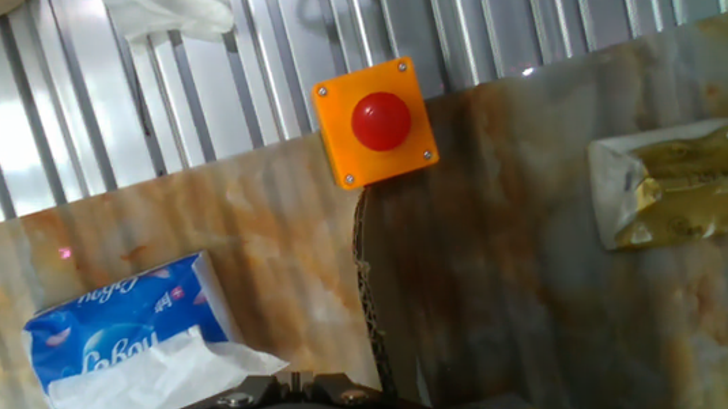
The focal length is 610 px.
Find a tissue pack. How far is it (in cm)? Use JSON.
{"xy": [93, 332], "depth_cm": 44.3}
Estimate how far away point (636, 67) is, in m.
0.502
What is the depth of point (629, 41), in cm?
50.0
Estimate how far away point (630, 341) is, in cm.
52.6
